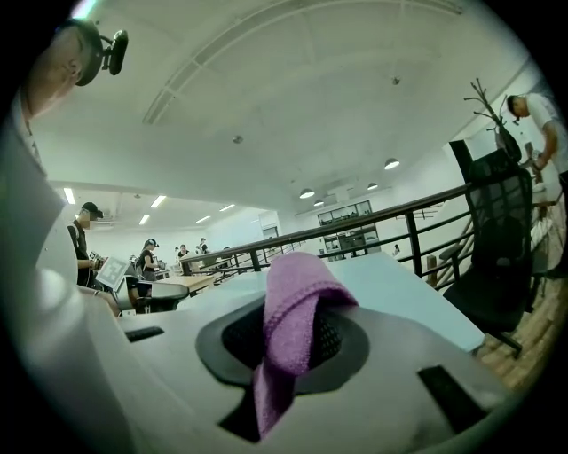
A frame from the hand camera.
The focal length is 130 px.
What depth would a depth sensor at the camera report for pixel (324, 136), in meters? 3.25
Say which is nearer to the lens: pixel (352, 121) or pixel (344, 143). pixel (352, 121)
So how far away from us is the cloth seen at (292, 320) in this picture, in meters? If something is missing from the image, reply 'not visible'. 0.07
